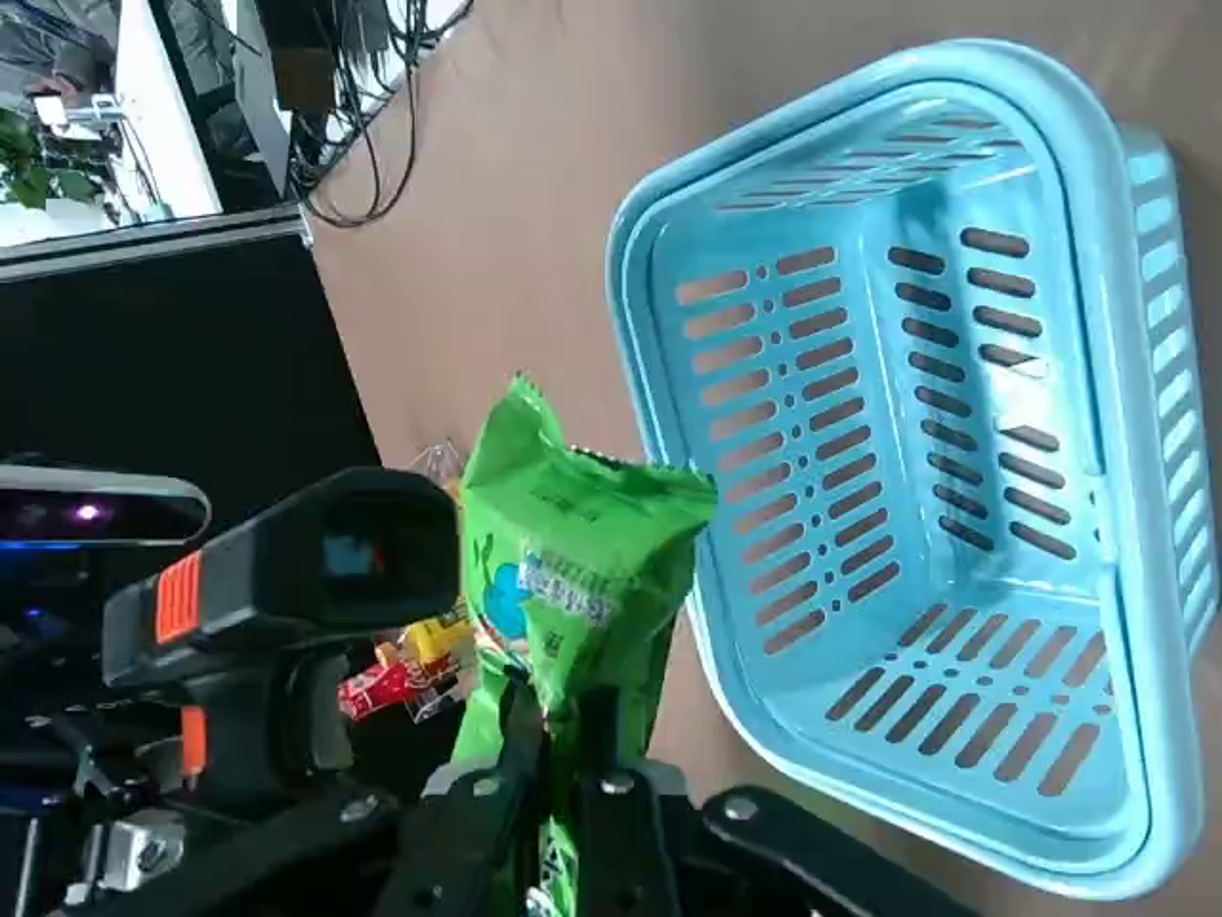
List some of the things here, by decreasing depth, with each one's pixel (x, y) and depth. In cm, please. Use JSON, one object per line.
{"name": "red snack package", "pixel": [371, 690], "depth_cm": 96.4}
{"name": "light blue plastic basket", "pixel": [921, 323], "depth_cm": 44.6}
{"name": "black barcode scanner", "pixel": [249, 633], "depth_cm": 17.9}

